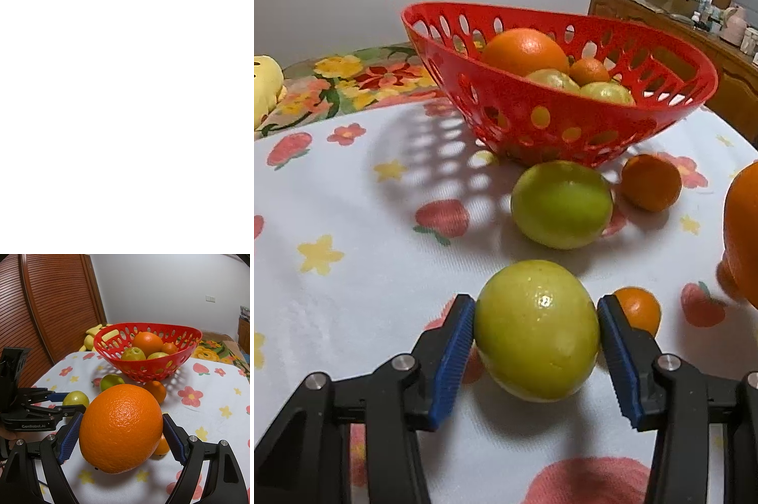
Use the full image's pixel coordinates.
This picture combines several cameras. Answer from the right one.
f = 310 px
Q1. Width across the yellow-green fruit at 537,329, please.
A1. 4.6 cm

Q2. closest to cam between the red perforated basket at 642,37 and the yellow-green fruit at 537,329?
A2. The yellow-green fruit

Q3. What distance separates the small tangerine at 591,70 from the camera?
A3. 26.3 cm

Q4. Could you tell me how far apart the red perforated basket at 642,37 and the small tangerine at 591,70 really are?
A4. 7.7 cm

